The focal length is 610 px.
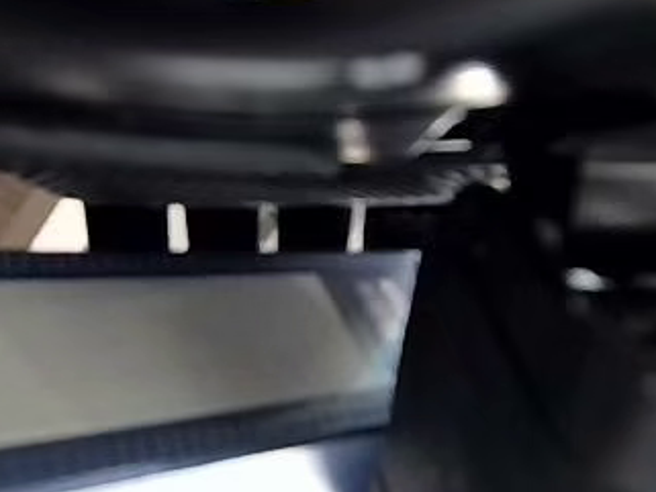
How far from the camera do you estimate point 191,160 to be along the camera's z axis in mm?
48

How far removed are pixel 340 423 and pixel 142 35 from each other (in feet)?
0.141

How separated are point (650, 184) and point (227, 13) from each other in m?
0.030

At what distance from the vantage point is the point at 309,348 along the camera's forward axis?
71 mm

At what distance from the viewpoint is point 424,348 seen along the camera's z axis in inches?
2.07

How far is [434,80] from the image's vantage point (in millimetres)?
43

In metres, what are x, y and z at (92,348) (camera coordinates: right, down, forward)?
(-0.025, 0.011, 0.062)

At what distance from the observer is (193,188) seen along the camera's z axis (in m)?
0.058

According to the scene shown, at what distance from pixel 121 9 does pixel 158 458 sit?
3.9cm

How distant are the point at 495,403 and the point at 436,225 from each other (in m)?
0.015

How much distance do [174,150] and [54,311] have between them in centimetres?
2.9

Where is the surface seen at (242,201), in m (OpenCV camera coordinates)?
(-0.009, -0.005, 0.066)

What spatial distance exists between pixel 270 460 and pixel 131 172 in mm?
31

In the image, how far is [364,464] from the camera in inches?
2.52

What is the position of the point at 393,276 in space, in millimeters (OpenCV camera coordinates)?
(9, 5, 83)

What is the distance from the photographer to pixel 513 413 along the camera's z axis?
43 mm

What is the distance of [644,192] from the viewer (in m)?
0.043

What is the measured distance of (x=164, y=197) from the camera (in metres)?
0.062
